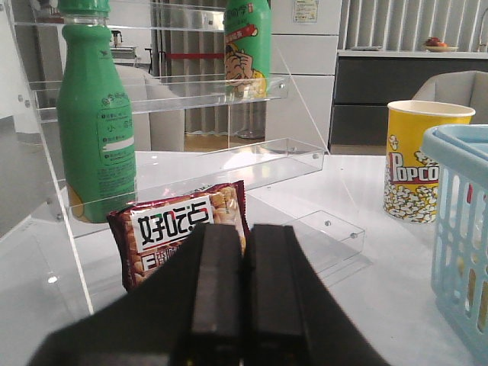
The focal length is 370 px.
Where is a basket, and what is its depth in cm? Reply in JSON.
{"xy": [458, 146], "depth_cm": 32.6}
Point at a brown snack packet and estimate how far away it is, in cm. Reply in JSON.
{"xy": [149, 230], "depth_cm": 33.5}
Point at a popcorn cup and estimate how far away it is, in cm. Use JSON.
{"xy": [410, 171], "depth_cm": 56.9}
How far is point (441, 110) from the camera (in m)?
0.596
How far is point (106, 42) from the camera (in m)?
0.336
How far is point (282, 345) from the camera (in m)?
0.069
